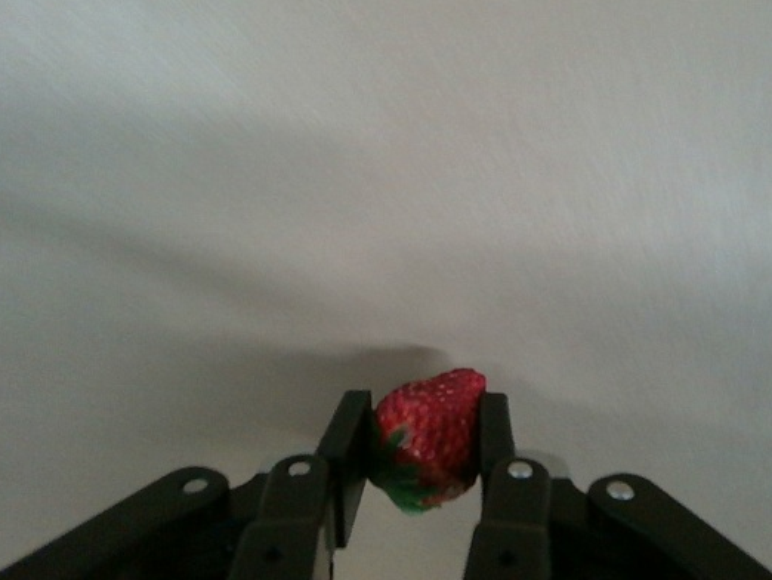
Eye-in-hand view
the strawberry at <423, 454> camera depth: 0.13 m.
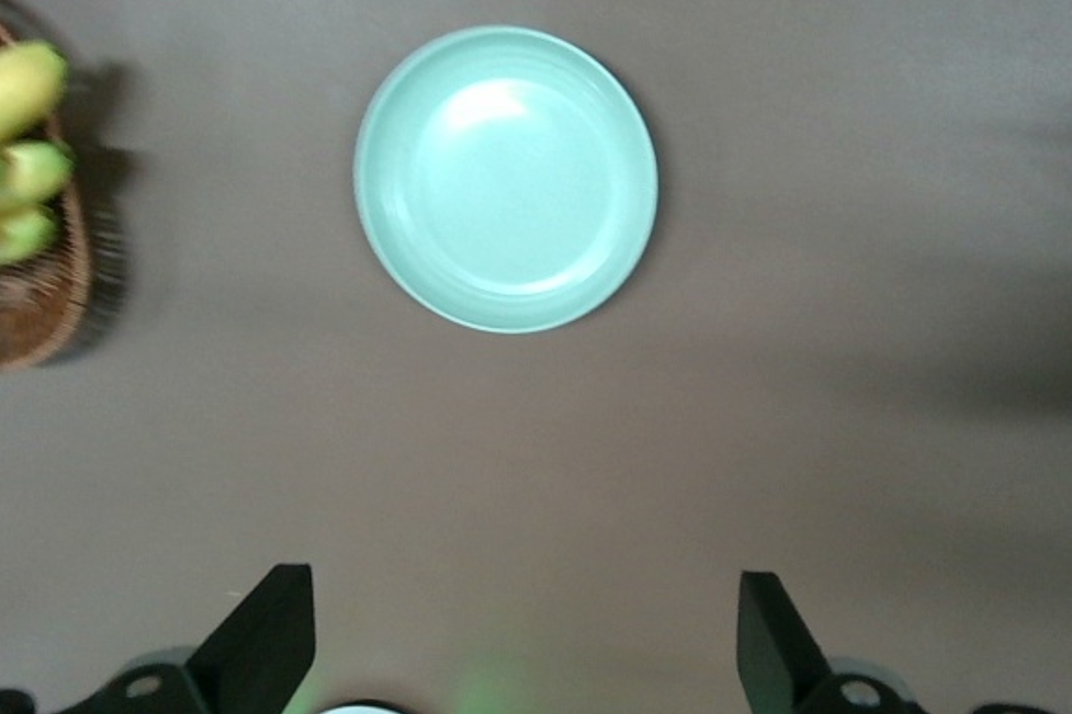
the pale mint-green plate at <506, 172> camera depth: 0.49 m.
